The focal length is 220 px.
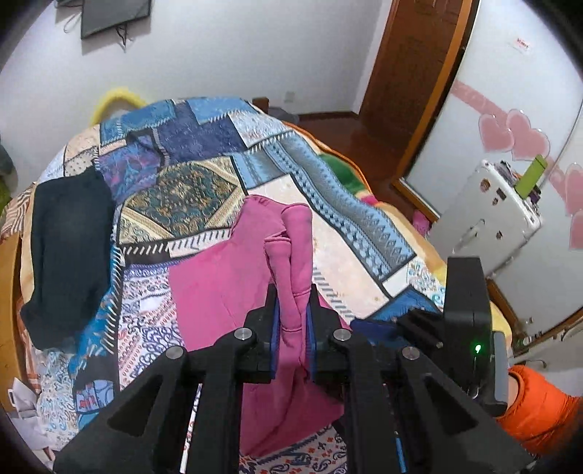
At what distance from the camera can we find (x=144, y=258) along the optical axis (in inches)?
10.64

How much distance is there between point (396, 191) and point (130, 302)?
155.5 centimetres

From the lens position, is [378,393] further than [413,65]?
No

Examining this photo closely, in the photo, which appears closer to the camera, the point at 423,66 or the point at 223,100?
the point at 223,100

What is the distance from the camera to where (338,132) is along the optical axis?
6.096 ft

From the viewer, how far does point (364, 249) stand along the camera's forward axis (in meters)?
0.322

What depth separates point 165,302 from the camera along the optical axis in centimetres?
23.0

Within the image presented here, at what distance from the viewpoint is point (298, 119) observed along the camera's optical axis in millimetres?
1447

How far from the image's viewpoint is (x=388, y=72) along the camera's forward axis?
1522 millimetres

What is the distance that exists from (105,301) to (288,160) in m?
0.434

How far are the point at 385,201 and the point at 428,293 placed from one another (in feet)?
3.761

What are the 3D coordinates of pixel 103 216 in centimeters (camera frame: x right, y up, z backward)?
(-31.6, 3.2, -27.6)

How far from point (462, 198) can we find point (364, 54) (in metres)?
1.764

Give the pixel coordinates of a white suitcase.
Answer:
(488,215)

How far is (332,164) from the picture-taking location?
1.512ft

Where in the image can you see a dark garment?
(69, 252)

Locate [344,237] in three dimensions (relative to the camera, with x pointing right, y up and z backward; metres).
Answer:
(0.078, -0.004, -0.335)

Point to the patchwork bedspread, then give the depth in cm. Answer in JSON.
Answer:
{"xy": [190, 190], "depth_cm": 35.7}

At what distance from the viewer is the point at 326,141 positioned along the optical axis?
170.9cm

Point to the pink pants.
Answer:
[226, 292]

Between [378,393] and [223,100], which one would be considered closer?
[378,393]
